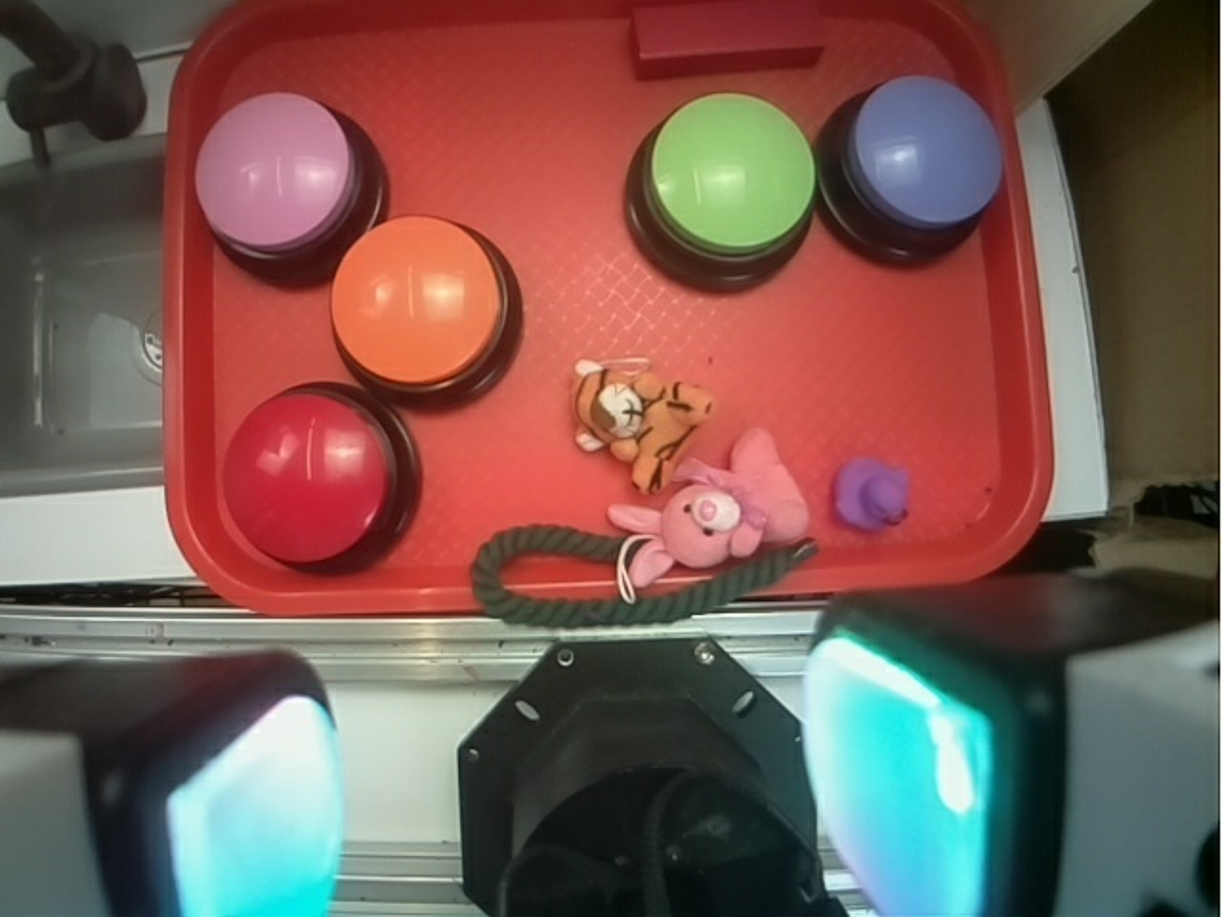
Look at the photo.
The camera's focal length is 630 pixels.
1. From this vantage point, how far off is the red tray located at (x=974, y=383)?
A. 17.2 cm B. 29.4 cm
B
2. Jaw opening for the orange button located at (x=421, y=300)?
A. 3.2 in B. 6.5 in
A
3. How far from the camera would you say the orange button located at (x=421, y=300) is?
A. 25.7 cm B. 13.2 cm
A
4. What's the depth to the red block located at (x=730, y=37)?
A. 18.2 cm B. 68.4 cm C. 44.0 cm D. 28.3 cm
D
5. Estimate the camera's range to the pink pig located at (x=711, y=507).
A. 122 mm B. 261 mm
B
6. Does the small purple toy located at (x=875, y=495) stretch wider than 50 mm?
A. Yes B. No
B
